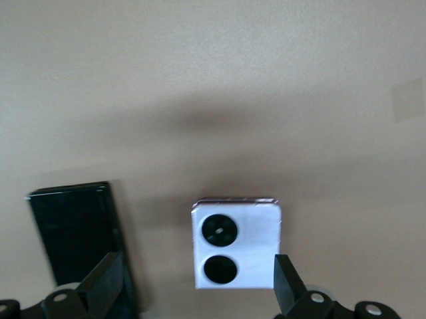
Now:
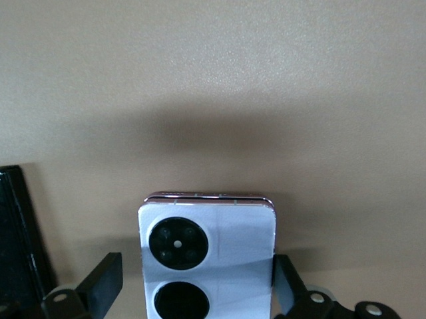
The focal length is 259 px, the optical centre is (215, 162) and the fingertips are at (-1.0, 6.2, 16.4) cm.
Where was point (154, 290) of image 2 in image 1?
[203, 261]
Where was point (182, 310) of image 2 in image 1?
[221, 273]
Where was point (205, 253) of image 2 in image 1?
[236, 236]
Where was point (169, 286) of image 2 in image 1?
[212, 258]
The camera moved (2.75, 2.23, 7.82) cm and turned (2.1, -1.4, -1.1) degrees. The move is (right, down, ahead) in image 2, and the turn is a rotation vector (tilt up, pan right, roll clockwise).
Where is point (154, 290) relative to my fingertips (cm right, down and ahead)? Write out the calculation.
In image 1: (203, 261)
Lens distortion: small
Without the rotation = (203, 261) rotated by (-2.1, 1.4, 1.1) degrees = (207, 272)
Parallax in x = 207 − 154 = 53 px
Pixels from centre = 207 − 215 = -8 px
Depth = (focal length × move right − pixels from centre × move ahead) ÷ parallax = (259 × 2.75 − (-8) × 7.82) ÷ 53 = (712.25 − (-62.56)) ÷ 53 = 774.81 ÷ 53 = 14.6 cm
Right of the camera = (x − centre x) × depth ÷ focal length = (154 − 215) × 14.6 ÷ 259 = -3.4 cm
Down from the camera = (y − centre y) × depth ÷ focal length = (290 − 162) × 14.6 ÷ 259 = 7.2 cm
Offset = (right, down, depth) − fingertips = (-3.4, 7.2, 14.6) − (-1.0, 6.2, 16.4) = (-2.4, 1.0, -1.8) cm
Between the fingers? maybe
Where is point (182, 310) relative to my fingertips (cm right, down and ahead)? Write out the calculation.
In image 1: (221, 273)
Lens distortion: small
Without the rotation = (221, 273) rotated by (-2.1, 1.4, 1.1) degrees = (225, 285)
Parallax in x = 225 − 182 = 43 px
Pixels from centre = 225 − 215 = 10 px
Depth = (focal length × move right − pixels from centre × move ahead) ÷ parallax = (259 × 2.75 − 10 × 7.82) ÷ 43 = (712.25 − 78.2) ÷ 43 = 634.05 ÷ 43 = 14.7 cm
Right of the camera = (x − centre x) × depth ÷ focal length = (182 − 215) × 14.7 ÷ 259 = -1.9 cm
Down from the camera = (y − centre y) × depth ÷ focal length = (310 − 162) × 14.7 ÷ 259 = 8.4 cm
Offset = (right, down, depth) − fingertips = (-1.9, 8.4, 14.7) − (-1.0, 6.2, 16.4) = (-0.9, 2.2, -1.7) cm
Between the fingers? no
